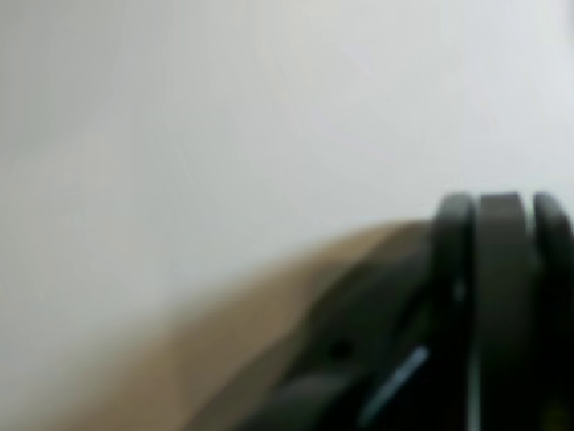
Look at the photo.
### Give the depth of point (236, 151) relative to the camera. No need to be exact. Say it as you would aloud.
eleven centimetres

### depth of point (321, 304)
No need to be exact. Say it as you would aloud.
eleven centimetres

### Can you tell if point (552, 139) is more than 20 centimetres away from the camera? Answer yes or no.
no

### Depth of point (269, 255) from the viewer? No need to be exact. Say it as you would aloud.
eleven centimetres

